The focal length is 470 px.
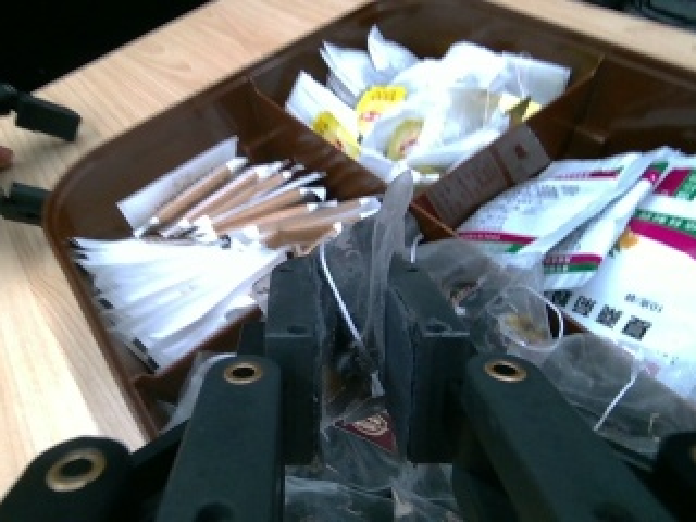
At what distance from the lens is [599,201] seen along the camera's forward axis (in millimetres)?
190

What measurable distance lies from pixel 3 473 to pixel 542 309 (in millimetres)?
228

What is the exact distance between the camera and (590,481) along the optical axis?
2.09 inches

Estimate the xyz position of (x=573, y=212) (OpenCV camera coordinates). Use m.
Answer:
(0.086, -0.019, 0.190)

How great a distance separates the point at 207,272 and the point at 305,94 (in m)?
0.127

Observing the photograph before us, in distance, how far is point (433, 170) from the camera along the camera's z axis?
216mm

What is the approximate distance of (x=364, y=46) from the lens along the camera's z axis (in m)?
0.285

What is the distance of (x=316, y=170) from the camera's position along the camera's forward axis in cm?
23.5

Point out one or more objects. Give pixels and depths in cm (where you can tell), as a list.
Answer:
- clear tea bag (386, 233)
- brown tray (94, 164): 21.9 cm

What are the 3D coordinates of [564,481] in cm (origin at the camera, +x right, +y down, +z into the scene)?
(2.3, 2.4, 5.3)

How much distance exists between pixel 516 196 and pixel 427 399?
0.167m

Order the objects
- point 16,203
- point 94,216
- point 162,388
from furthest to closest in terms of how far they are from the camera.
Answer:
point 16,203
point 94,216
point 162,388

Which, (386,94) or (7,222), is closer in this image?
(386,94)

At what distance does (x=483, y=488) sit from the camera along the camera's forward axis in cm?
7.2

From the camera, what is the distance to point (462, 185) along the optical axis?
0.214 metres

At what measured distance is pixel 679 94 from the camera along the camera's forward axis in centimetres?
21.5

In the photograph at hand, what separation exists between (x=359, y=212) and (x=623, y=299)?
0.325ft

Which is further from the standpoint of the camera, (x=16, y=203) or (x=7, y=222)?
(x=7, y=222)
